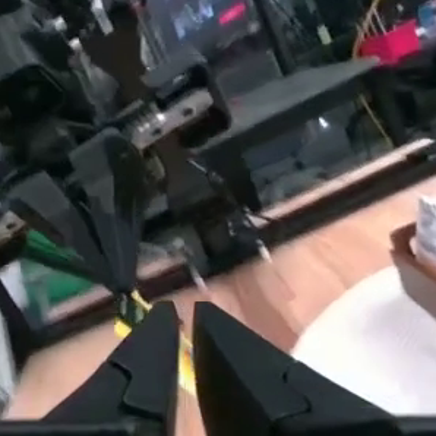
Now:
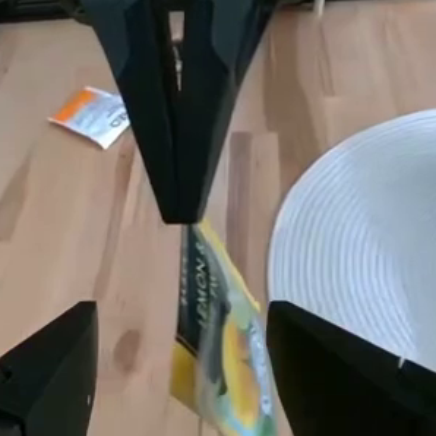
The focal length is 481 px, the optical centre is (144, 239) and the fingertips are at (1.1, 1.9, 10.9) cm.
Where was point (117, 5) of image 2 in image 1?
[37, 184]
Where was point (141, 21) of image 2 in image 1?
[51, 187]
